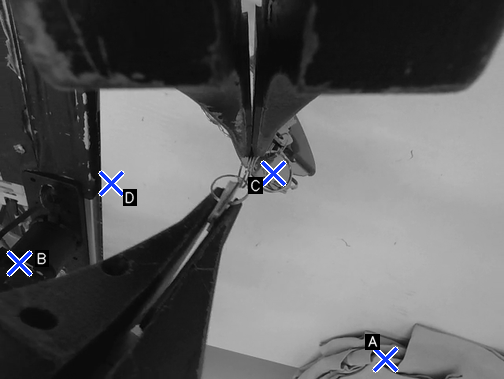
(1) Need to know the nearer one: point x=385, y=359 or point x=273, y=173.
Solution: point x=273, y=173
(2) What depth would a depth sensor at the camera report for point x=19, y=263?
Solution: ~33.9 cm
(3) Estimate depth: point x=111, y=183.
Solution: ~36.6 cm
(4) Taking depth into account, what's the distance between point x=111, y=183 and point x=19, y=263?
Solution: ~13.1 cm
